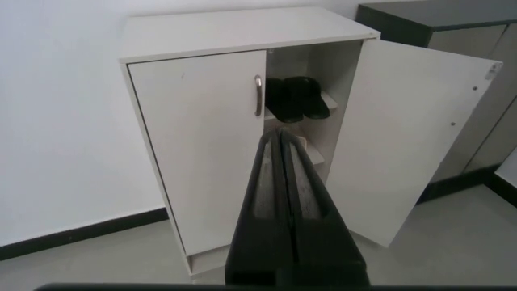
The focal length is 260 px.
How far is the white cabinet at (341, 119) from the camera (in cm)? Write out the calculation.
Actual size ≈ 60.3 cm
Edges: (147, 149), (480, 98)
Size in pixels = √((480 − 147)² + (149 − 98)²) = 337 px
Depth = focal length × actual size / size in pixels = 260 × 60.3 / 337 = 46.5 cm
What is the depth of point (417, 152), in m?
0.575
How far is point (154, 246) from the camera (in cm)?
91.8
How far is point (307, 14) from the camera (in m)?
0.589
